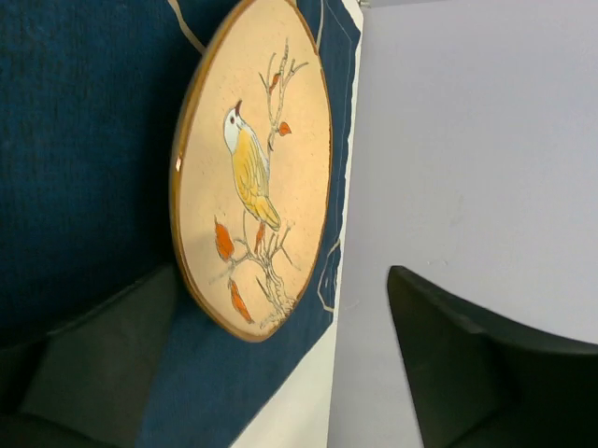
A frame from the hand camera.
(1) Let me know the depth of the surface at column 234, row 230.
Solution: approx. 19.3 centimeters
(2) Estimate how far from the lens the surface at column 126, row 72 is.
Solution: approx. 12.4 centimeters
(3) what is distance between the surface at column 234, row 230 and the surface at column 439, row 84
Solution: approx. 43.9 centimeters
(4) Where along the depth axis is the surface at column 553, row 277, counting from the camera?
Solution: approx. 49.1 centimeters
(5) camera to the surface at column 166, row 433 distance pls
Solution: approx. 17.2 centimeters
(6) between the surface at column 439, row 84 and the surface at column 175, row 218 which is further from camera
Solution: the surface at column 439, row 84
